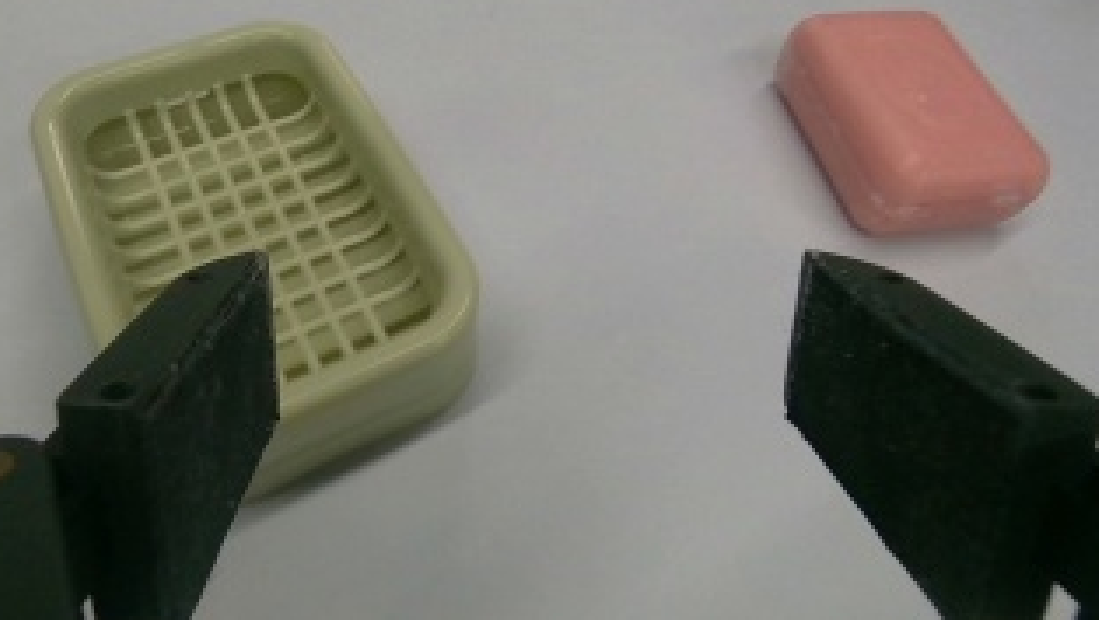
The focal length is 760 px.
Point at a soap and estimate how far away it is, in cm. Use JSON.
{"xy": [911, 113], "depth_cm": 22.4}
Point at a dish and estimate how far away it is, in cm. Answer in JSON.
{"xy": [250, 211], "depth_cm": 20.3}
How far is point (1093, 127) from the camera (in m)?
0.266
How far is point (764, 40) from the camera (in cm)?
28.4
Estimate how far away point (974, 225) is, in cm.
22.9
